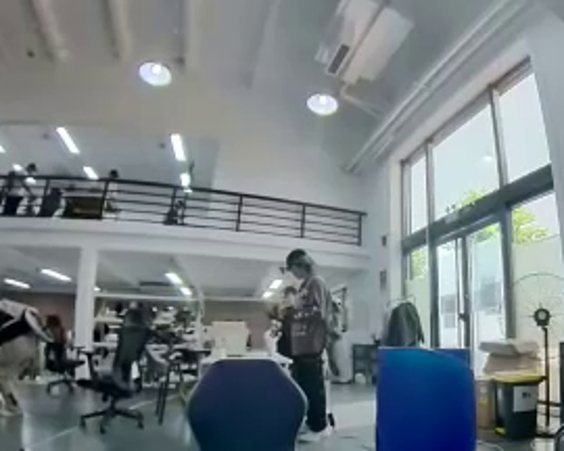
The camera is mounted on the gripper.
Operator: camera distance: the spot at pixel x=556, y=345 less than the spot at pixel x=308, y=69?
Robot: yep
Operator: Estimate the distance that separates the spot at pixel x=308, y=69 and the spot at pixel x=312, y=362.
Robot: 5.52 metres
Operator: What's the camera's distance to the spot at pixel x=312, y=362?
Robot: 2.57 metres
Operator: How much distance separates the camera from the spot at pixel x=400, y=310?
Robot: 4.50 metres
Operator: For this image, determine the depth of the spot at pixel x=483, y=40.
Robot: 3.49 metres
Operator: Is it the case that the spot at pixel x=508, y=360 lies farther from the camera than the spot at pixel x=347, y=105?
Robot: nope
